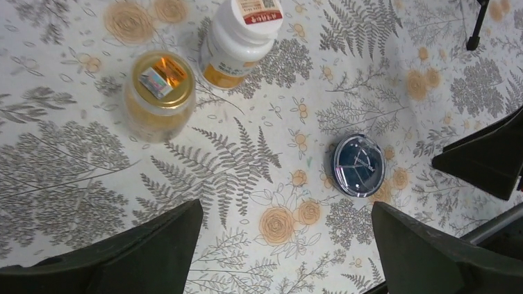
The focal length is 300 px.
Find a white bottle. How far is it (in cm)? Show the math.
Location: (246, 23)
Endpoints: (209, 27), (267, 52)
Span in pixels = √((267 − 209)² + (52 − 27)²) = 63 px
True span ≈ 4.7 cm
Distance from the camera = focal length × true span ÷ span in pixels = 300 × 4.7 ÷ 63 = 22.4 cm
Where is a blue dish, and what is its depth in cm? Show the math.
Location: (358, 162)
Endpoints: (358, 134), (358, 197)
Span in pixels = 197 − 134 = 63 px
True span ≈ 7.3 cm
Distance from the camera = focal length × true span ÷ span in pixels = 300 × 7.3 ÷ 63 = 34.8 cm
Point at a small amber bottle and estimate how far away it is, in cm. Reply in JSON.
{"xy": [160, 94], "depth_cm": 18.5}
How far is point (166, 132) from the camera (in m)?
0.23
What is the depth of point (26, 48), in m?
0.23
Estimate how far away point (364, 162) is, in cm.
34.9
